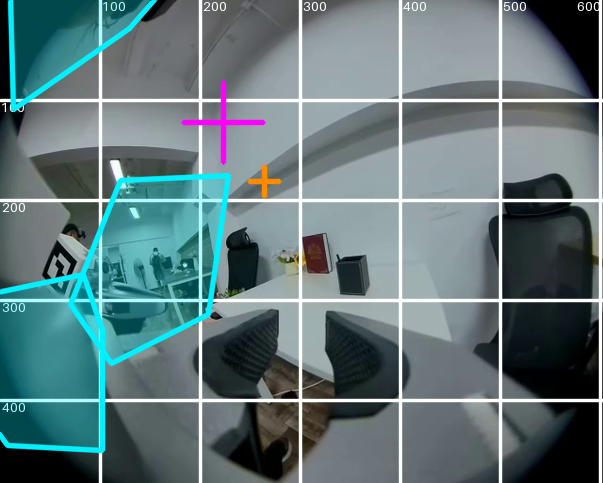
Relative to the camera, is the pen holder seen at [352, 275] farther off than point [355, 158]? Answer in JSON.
{"answer": false}

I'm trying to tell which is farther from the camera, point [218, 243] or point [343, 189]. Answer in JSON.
{"answer": "point [218, 243]"}

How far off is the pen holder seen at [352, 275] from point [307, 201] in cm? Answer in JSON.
{"answer_cm": 58.1}

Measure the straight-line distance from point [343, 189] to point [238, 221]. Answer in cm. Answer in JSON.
{"answer_cm": 112.2}

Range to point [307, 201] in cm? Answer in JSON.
{"answer_cm": 87.4}

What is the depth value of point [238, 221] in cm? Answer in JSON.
{"answer_cm": 140.8}

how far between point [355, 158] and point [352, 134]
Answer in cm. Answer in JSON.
{"answer_cm": 13.9}

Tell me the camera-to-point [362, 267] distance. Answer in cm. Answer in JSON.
{"answer_cm": 42.7}

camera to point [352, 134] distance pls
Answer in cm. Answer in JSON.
{"answer_cm": 63.7}

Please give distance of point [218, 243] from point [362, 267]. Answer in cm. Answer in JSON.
{"answer_cm": 148.6}

